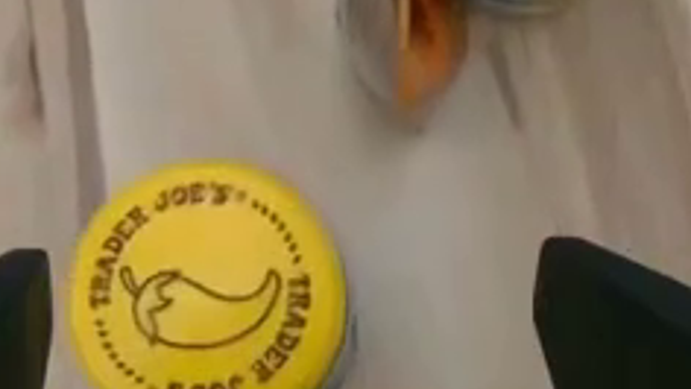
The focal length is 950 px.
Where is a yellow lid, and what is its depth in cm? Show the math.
Location: (209, 296)
Opposite edges: (71, 302), (344, 302)
Span in the image = 344 − 71 = 273 px
Physical span ≈ 4.6 cm
Distance from the camera = focal length × physical span ÷ span in the image = 950 × 4.6 ÷ 273 = 16.0 cm
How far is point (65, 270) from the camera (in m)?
0.27
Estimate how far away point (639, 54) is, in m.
0.27
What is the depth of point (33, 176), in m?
0.28
